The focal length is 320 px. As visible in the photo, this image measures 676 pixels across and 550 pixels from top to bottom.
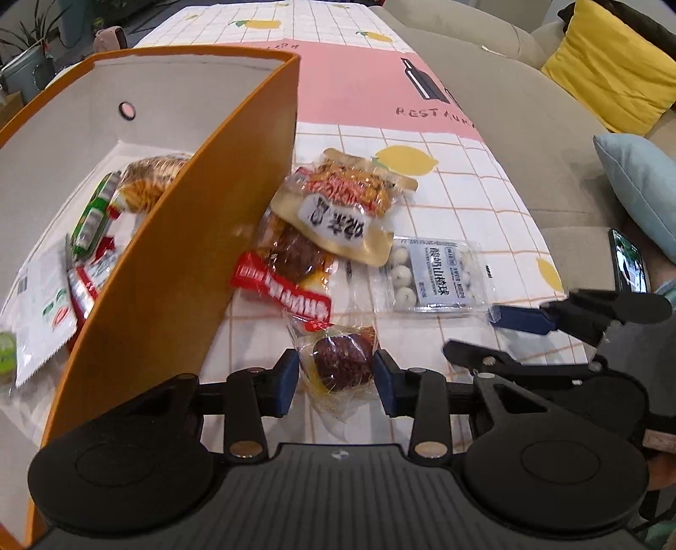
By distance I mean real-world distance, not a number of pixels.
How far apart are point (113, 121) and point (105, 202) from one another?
11.1 centimetres

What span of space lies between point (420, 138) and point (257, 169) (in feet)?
0.745

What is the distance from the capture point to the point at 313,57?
0.406 metres

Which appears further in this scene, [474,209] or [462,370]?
[474,209]

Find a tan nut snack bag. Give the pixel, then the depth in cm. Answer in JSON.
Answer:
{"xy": [347, 207], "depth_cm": 22.1}

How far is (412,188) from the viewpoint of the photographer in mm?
258

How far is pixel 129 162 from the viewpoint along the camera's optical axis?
247 mm

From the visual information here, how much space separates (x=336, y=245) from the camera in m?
0.214

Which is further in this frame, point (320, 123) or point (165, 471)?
point (320, 123)

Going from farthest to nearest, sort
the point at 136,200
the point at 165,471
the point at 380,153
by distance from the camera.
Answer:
the point at 380,153, the point at 136,200, the point at 165,471

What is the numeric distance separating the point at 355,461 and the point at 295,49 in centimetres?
56.1

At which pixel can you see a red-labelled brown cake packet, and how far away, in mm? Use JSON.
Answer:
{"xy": [287, 271], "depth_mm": 201}

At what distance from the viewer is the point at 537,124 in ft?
1.422

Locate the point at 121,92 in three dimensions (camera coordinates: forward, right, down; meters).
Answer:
(0.203, -0.203, -0.177)

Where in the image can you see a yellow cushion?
[613, 64]

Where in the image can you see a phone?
(630, 262)

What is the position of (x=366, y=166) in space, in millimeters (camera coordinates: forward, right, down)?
(269, 25, -103)

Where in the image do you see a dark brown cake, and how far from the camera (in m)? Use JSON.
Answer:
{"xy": [342, 364], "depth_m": 0.142}

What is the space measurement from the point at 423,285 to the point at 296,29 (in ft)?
1.910

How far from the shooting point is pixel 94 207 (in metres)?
0.191

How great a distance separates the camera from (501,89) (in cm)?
48.1

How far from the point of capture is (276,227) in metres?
0.209

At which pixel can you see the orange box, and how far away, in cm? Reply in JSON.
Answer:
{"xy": [178, 271], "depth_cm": 11.9}
